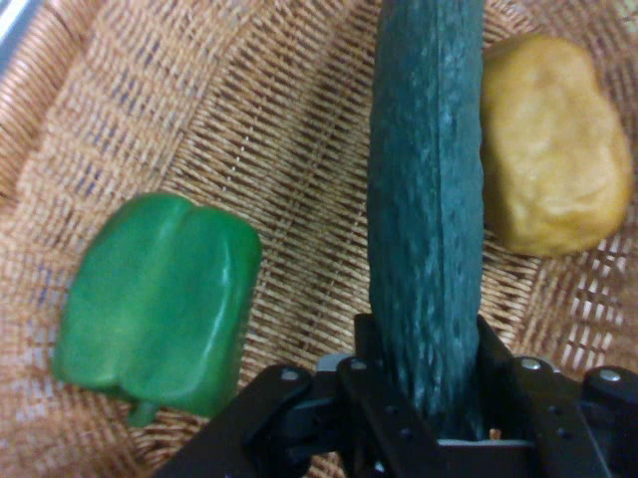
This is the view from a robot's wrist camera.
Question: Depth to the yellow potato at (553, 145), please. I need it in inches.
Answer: 9.0 in.

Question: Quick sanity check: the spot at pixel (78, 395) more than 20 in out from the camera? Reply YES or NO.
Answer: NO.

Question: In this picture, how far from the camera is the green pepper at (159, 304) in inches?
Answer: Estimated at 8.0 in.

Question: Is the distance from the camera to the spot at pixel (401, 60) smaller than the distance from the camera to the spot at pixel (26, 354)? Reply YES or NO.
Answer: YES.

